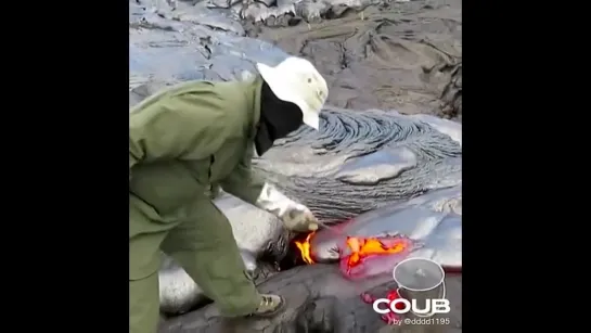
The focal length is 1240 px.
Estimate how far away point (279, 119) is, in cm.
468.2
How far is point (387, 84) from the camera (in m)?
4.818
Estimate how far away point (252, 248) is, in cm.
479.7
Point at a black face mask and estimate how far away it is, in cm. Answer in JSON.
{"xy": [274, 119], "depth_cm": 467.4}
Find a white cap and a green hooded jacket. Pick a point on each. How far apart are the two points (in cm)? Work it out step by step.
White cap: at (298, 86), depth ≈ 470.4 cm
Green hooded jacket: at (194, 144), depth ≈ 457.8 cm
Gap across the image ≈ 44.5 cm
Depth gap = 470.4 - 457.8 = 12.6 cm
Straight-line distance = sqrt(gap across the image^2 + depth gap^2) = sqrt(44.5^2 + 12.6^2) = 46.2 cm
